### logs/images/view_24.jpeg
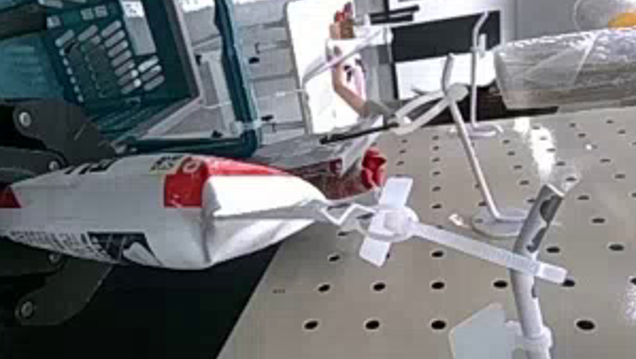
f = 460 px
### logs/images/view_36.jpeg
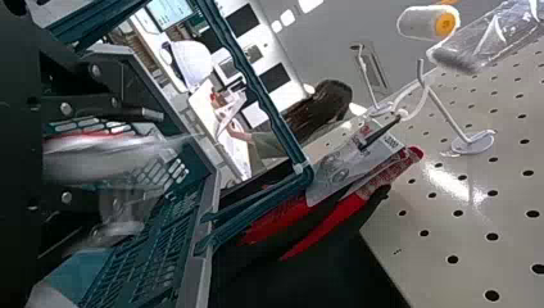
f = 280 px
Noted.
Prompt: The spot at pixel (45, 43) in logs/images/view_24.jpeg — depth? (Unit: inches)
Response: 17.3

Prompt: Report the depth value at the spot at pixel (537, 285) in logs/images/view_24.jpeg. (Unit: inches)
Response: 8.4

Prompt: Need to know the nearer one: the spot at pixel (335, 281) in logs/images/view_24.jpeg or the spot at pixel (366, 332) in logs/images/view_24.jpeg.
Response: spot at pixel (366, 332) in logs/images/view_24.jpeg

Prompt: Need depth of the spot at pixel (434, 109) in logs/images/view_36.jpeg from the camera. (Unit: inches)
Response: 13.1

